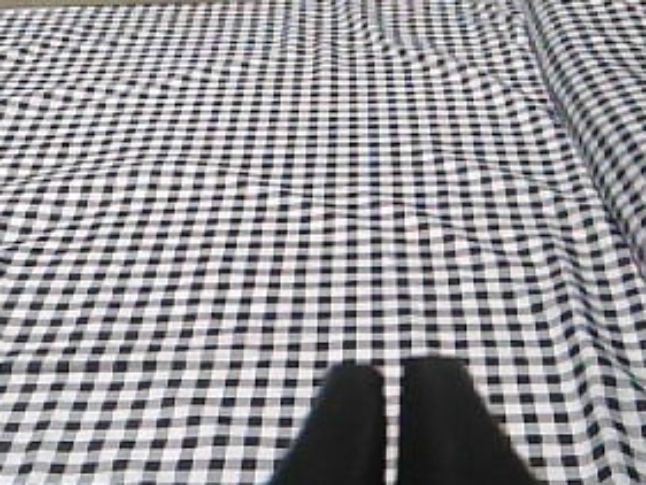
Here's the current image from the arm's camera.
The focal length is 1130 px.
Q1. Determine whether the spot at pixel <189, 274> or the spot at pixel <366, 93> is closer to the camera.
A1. the spot at pixel <189, 274>

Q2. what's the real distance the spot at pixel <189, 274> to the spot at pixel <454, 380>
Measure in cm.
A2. 86.1 centimeters

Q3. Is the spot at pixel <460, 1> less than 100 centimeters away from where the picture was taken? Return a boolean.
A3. false

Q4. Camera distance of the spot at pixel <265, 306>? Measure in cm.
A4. 91.6 centimeters

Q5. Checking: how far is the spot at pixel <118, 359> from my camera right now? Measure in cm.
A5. 87.3 centimeters

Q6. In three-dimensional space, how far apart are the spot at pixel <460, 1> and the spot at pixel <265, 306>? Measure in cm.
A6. 69.0 centimeters

